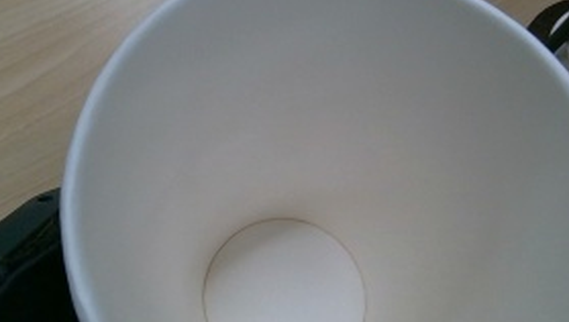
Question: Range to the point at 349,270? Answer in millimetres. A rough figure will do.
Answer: around 160 millimetres

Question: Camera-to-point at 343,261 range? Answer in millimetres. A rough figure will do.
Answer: around 161 millimetres

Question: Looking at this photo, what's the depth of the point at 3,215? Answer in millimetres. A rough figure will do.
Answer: around 165 millimetres

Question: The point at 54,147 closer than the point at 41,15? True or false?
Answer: true

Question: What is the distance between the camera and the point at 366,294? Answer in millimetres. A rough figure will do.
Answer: around 155 millimetres

